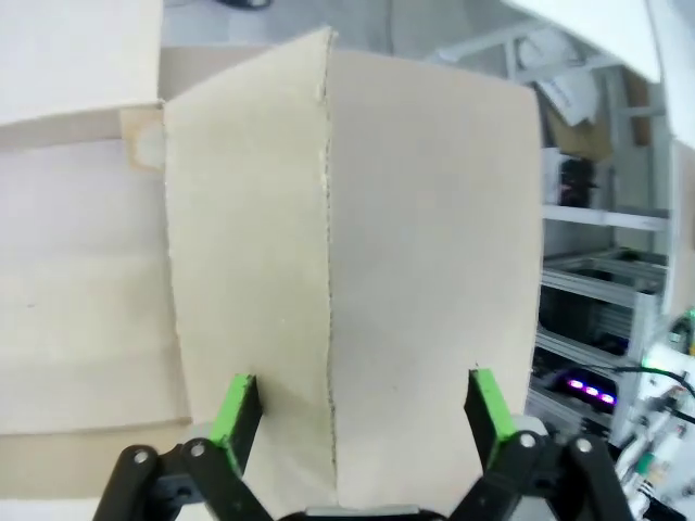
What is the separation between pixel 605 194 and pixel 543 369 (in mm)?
968

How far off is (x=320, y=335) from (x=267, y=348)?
0.03m

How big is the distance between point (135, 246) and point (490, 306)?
1.232 ft

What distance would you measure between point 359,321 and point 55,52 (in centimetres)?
32.7

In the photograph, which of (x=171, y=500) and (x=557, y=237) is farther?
(x=557, y=237)

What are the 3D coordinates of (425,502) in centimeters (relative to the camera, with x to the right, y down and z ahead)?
(10.4, 31.7, 46.7)

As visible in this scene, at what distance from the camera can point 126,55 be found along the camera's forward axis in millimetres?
166

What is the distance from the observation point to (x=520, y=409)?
51.2 cm

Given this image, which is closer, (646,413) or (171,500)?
(171,500)

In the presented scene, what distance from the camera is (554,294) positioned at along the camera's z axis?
150.5 centimetres

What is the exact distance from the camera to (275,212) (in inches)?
5.17

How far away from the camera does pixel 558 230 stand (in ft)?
5.47

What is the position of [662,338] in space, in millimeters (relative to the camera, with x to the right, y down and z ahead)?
(1134, 242, 1083)

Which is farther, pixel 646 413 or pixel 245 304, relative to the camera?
pixel 646 413

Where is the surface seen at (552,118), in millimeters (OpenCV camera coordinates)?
(874, -658, 1448)

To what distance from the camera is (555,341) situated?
136.4cm

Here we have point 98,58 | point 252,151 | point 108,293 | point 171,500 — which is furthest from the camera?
point 108,293

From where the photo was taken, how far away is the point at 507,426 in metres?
0.10

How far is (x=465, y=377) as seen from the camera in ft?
1.46

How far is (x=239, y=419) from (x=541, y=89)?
5.657 ft

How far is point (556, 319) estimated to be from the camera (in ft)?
5.02

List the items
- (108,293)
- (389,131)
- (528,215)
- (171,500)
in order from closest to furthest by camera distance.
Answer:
(171,500) → (108,293) → (389,131) → (528,215)

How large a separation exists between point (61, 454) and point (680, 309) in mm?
1568
